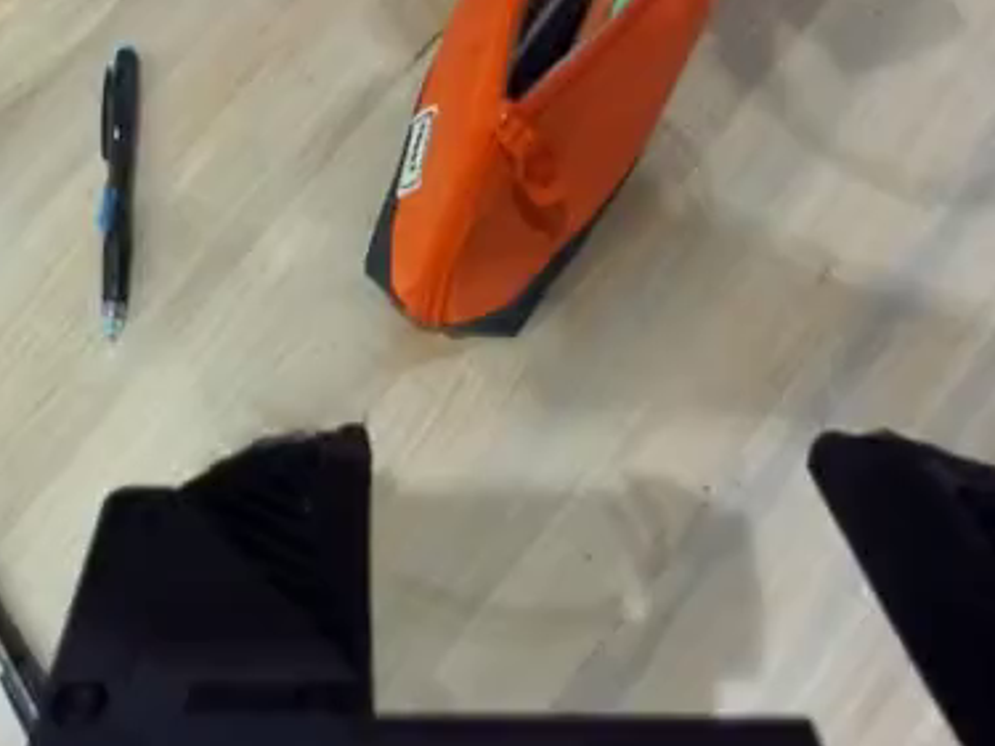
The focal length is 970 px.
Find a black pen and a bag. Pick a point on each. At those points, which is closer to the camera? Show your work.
Black pen: at (123, 73), depth ~ 46.0 cm
Bag: at (513, 168), depth ~ 35.9 cm
Comparison: 35.9 < 46.0
Closer to the camera: bag
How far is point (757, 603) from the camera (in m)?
0.405
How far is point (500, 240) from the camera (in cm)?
37.9
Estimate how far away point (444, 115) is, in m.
0.380
